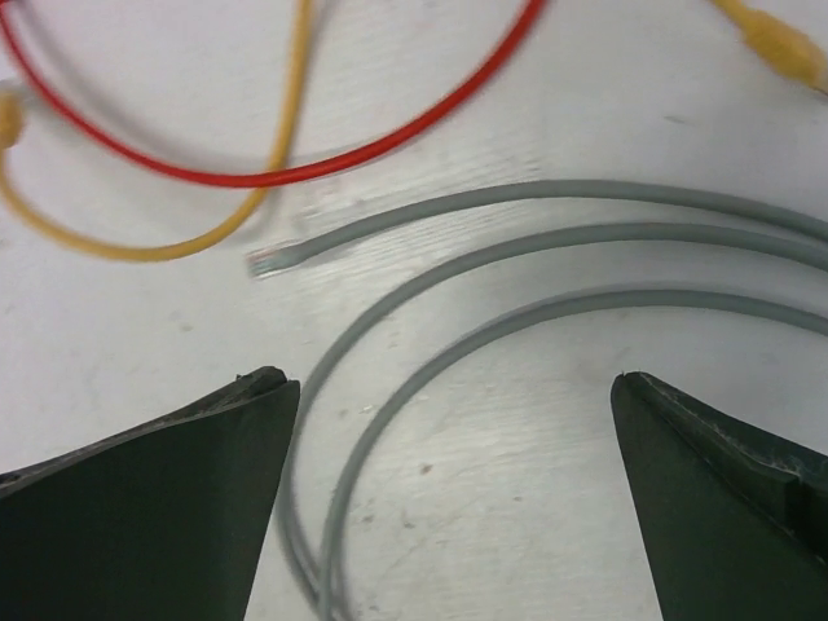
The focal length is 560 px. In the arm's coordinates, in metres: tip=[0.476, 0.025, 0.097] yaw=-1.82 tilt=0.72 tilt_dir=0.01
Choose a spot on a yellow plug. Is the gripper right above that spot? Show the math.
Yellow plug: pixel (792, 54)
Going straight down, the gripper lands at: (500, 315)
Gap right in the picture ≈ 0.096 m
Gap up in the picture ≈ 0.094 m
Picture right, in the arm's axes = (cos(yaw), sin(yaw)) = (cos(-1.82), sin(-1.82)) = (-0.247, -0.969)
Picture up, in the arm's axes = (-sin(yaw), cos(yaw)) = (0.969, -0.247)
Move = gap right × picture right + gap up × picture up = 0.096 × (-0.247, -0.969) + 0.094 × (0.969, -0.247) = (0.067, -0.116) m
New position = tip + move = (0.476, 0.025) + (0.067, -0.116) = (0.543, -0.091) m
Distance to move = √(0.067² + (-0.116)²) = 0.134 m
Lined up (within 0.02 m)? 0.134 ≥ 0.02, so no
